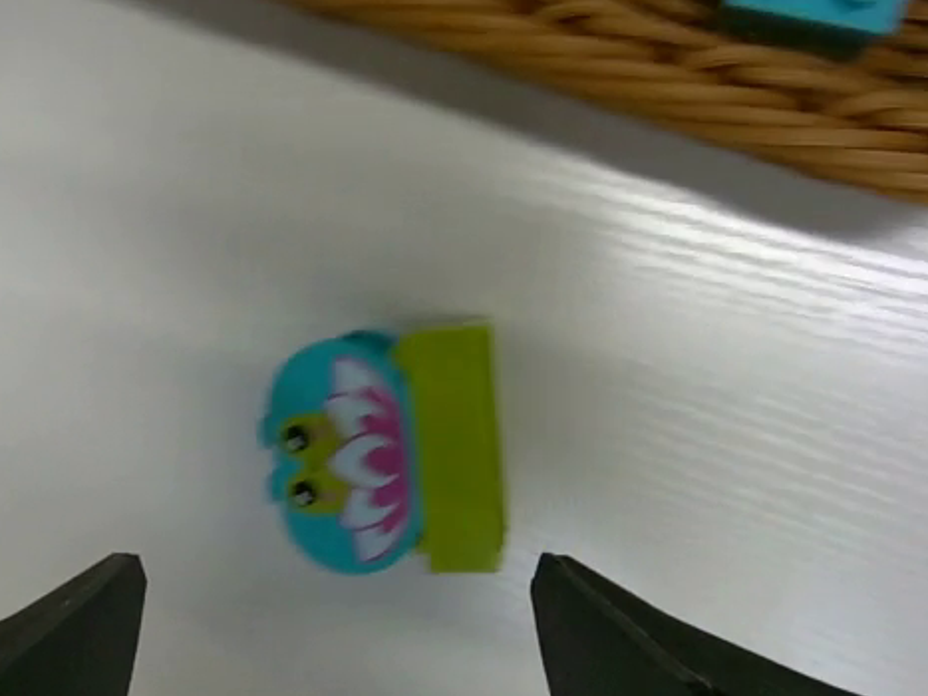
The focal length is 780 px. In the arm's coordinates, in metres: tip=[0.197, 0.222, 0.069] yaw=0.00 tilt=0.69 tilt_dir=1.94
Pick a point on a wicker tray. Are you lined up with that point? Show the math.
Wicker tray: pixel (624, 40)
Going straight down, the gripper lands at: (397, 497)
Offset right in the picture ≈ 0.047 m
Offset up in the picture ≈ 0.097 m
Picture right, in the arm's axes = (cos(yaw), sin(yaw)) = (cos(0.00), sin(0.00)) = (1.000, 0.000)
Picture up, in the arm's axes = (-sin(yaw), cos(yaw)) = (0.000, 1.000)
Move = offset right · picture right + offset up · picture up = 0.047 · (1.000, 0.000) + 0.097 · (0.000, 1.000) = (0.047, 0.097) m
Target = tip + move = (0.197, 0.222) + (0.047, 0.097) = (0.244, 0.319) m
Length of the move = √(0.047² + 0.097²) = 0.108 m
Lined up (within 0.02 m)? 0.108 ≥ 0.02, so no
